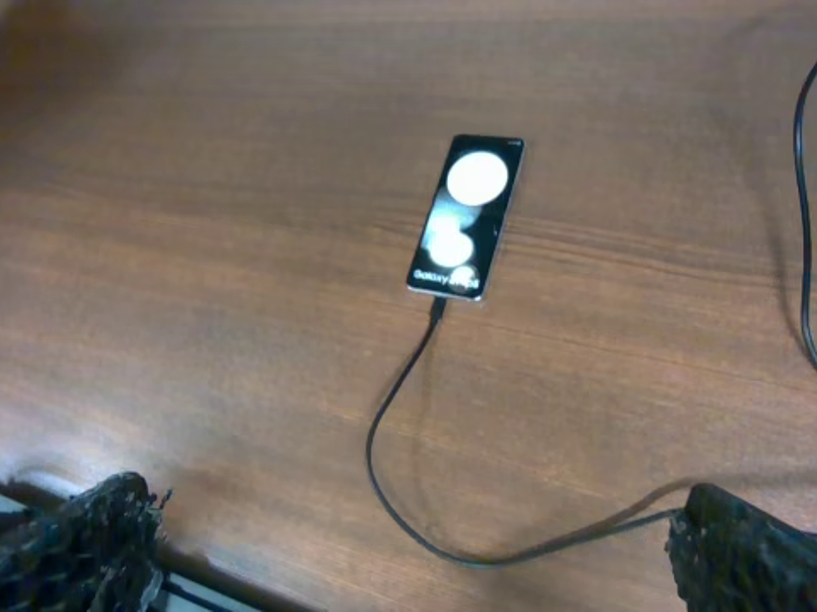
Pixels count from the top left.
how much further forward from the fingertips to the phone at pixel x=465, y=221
41 cm
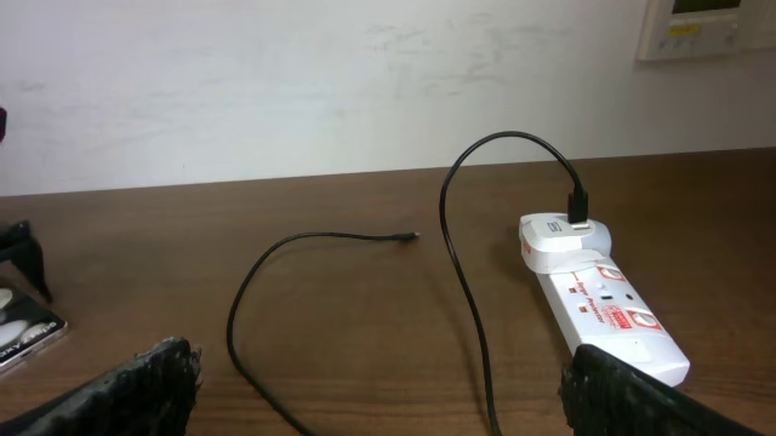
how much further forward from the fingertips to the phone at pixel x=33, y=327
21 cm
